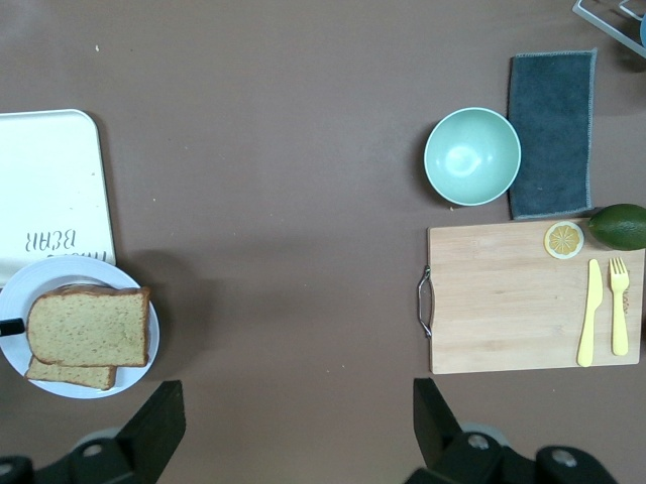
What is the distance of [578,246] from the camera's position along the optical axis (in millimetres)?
590

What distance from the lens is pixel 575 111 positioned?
57.4cm

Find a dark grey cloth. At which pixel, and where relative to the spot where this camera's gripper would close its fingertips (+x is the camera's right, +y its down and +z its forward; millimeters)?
(550,131), offset (347, -227, 414)

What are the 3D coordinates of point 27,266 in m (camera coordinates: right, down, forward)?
(-0.453, 0.035, 0.589)

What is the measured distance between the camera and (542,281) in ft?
1.973

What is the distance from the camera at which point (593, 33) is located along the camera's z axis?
1.849 feet

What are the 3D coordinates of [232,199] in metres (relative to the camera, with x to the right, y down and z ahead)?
(-0.142, -0.068, 0.601)

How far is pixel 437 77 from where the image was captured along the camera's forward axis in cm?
57.3

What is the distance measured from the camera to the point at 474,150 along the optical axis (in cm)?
57.5

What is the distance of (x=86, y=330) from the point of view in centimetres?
56.1

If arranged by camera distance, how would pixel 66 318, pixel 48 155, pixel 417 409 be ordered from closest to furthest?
1. pixel 417 409
2. pixel 66 318
3. pixel 48 155

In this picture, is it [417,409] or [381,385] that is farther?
[381,385]

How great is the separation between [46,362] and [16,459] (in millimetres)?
582

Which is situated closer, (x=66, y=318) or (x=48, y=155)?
(x=66, y=318)

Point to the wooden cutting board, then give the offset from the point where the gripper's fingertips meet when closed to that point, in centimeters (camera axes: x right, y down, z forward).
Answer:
(505,297), offset (29.1, 2.5, 44.2)

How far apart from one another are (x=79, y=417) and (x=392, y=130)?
0.704 m

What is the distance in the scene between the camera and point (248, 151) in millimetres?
591

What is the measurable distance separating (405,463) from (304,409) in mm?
196

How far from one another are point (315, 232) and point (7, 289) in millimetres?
481
